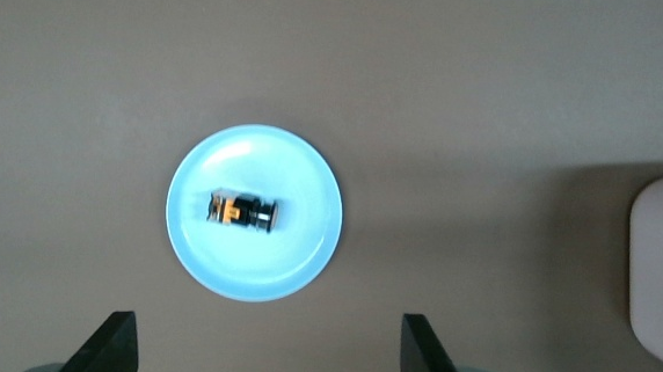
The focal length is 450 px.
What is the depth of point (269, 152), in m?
0.481
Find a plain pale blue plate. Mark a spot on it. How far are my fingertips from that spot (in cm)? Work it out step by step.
Where the fingertips would meet: at (268, 338), depth ≈ 16.4 cm
Plain pale blue plate: at (242, 262), depth ≈ 49.0 cm
Ahead = object depth - fingertip depth = 49.0 - 16.4 = 32.6 cm
Right of the fingertips ≈ -4.9 cm
Down from the fingertips ≈ 4.0 cm
Straight-line distance = √(ahead² + right² + down²) = √(32.6² + (-4.9)² + 4.0²) = 33.2 cm
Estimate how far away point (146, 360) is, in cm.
49.9
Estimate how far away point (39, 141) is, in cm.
49.0
